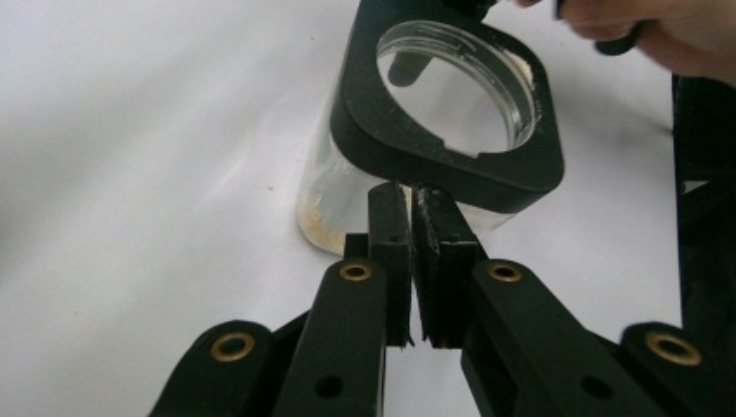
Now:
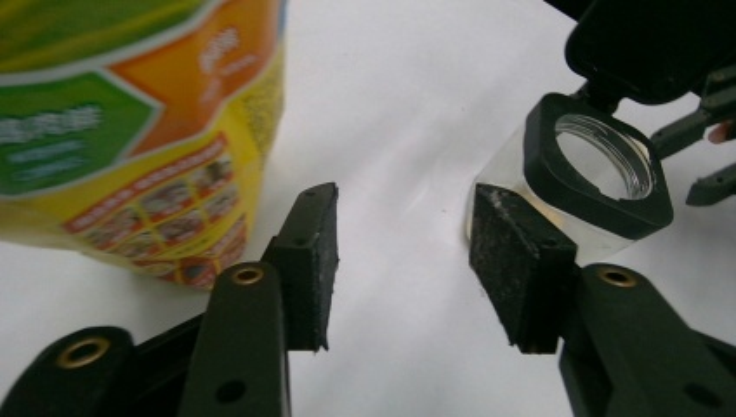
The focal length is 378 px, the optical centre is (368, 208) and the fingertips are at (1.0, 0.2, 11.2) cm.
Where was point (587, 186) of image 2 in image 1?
[423, 139]
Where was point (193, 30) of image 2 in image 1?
out of view
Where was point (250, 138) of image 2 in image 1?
out of view
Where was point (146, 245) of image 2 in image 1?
out of view
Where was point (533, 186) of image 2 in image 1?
[344, 150]
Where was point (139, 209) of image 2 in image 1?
out of view
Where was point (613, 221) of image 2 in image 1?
[472, 191]
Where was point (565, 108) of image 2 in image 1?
[401, 12]
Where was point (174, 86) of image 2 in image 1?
out of view
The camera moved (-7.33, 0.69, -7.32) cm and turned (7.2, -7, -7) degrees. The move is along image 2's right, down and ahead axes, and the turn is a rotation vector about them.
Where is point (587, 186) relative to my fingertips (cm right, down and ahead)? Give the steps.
In image 1: (423, 139)
Lens distortion: small
Without the rotation = (423, 139) rotated by (-7.2, 7, 7) degrees = (475, 196)
Shift in x = 475 - 587 = -112 px
Pixels from centre = 475 - 368 = 107 px
Depth = (focal length × move right - pixels from centre × move ahead) / shift = (378 × (-7.33) - 107 × (-7.32)) / (-112) = (-2770.74 - (-783.24)) / (-112) = -1987.5 / (-112) = 17.7 cm
Right of the camera = (x - centre x) × depth / focal length = (587 - 368) × 17.7 / 378 = 10.3 cm
Down from the camera = (y - centre y) × depth / focal length = (186 - 208) × 17.7 / 378 = -1.0 cm
Offset = (right, down, depth) - fingertips = (10.3, -1.0, 17.7) - (1.0, 0.2, 11.2) = (9.3, -1.2, 6.5) cm
Between the fingers? no
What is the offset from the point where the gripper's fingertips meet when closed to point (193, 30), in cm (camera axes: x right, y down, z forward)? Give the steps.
In image 1: out of view, so can't triangulate
Estimated depth ≈ 9.2 cm
Right of the camera = (x - centre x) × depth / focal length = (193 - 368) × 9.2 / 378 = -4.3 cm
Down from the camera = (y - centre y) × depth / focal length = (30 - 208) × 9.2 / 378 = -4.3 cm
Offset = (right, down, depth) - fingertips = (-4.3, -4.3, 9.2) - (1.0, 0.2, 11.2) = (-5.3, -4.5, -2.0) cm
Between the fingers? no
